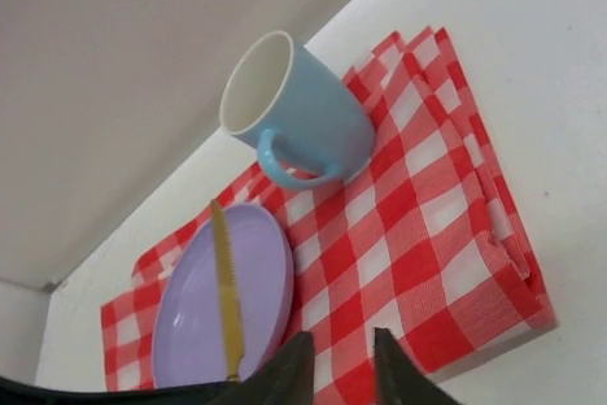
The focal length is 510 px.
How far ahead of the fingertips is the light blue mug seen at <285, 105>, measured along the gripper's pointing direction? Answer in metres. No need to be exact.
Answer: About 0.22 m
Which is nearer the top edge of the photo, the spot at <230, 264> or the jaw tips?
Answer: The spot at <230, 264>
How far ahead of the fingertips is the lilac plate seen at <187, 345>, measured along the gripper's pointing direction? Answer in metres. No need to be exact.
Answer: About 0.18 m
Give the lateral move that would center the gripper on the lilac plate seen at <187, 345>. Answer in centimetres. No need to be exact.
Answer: Left by 16 cm
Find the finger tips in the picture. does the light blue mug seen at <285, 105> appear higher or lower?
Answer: Higher
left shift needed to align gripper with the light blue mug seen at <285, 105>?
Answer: Yes
